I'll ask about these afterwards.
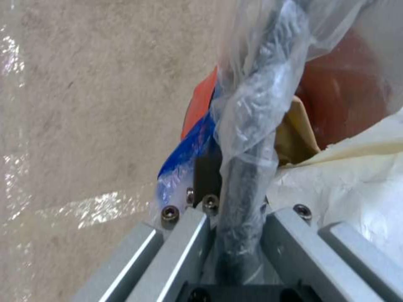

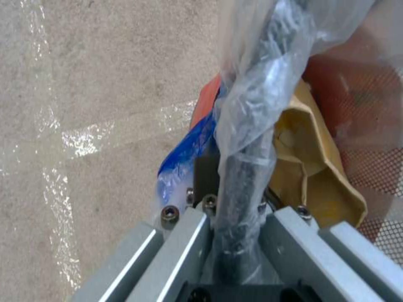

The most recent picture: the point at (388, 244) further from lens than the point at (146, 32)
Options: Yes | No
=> No
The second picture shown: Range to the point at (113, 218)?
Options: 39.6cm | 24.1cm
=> 39.6cm
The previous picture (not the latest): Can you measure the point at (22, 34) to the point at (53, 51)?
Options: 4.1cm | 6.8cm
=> 6.8cm
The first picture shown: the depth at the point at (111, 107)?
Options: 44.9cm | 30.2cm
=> 44.9cm
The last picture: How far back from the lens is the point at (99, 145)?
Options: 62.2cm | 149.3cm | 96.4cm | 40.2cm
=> 40.2cm
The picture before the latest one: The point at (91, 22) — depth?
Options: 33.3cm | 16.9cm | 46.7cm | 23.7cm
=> 46.7cm
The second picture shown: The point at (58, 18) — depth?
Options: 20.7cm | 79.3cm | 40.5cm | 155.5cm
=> 40.5cm
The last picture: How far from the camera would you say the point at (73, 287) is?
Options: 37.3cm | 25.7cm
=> 37.3cm
